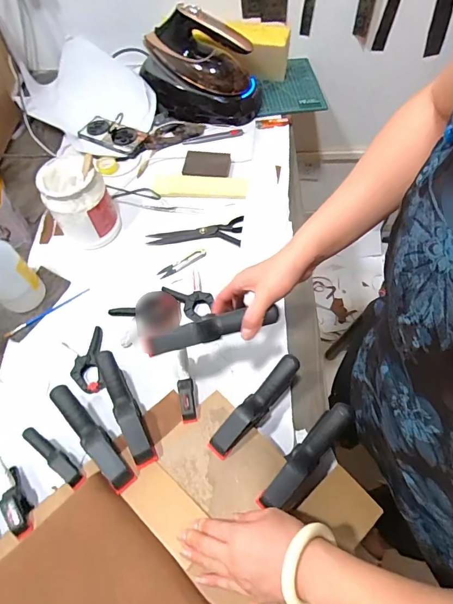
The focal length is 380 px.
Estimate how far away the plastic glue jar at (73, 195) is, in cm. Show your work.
Edges: (56, 157), (101, 247)
Real size ≈ 19.6 cm
Apparent size = √((101 − 56)² + (247 − 157)²) = 101 px
Depth = focal length × real size ÷ apparent size = 380 × 19.6 ÷ 101 = 73.7 cm
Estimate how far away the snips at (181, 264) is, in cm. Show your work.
Edges: (158, 277), (206, 251)
Real size ≈ 10.7 cm
Apparent size = √((206 − 158)² + (277 − 251)²) = 55 px
Depth = focal length × real size ÷ apparent size = 380 × 10.7 ÷ 55 = 73.9 cm
